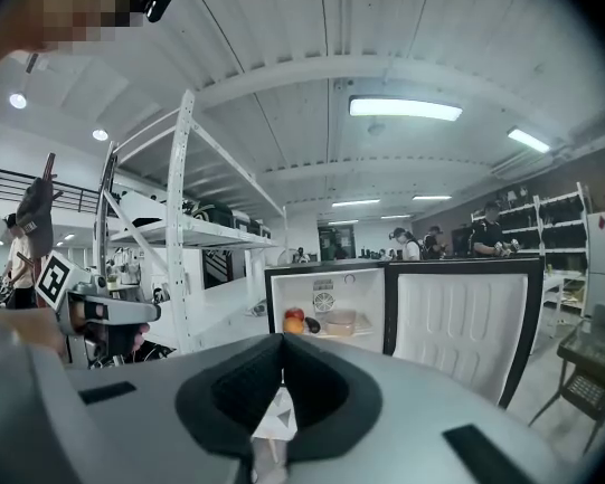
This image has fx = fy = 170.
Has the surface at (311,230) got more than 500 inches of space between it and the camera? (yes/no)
No.
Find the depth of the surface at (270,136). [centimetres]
211.5 centimetres from the camera.
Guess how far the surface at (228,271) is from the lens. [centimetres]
Estimated at 490.1 centimetres.
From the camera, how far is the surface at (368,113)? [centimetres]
I'd estimate 134.9 centimetres.
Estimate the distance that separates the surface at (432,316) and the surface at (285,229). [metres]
Straight line: 2.133 metres.
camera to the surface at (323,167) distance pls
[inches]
It's roughly 119.4 inches from the lens.
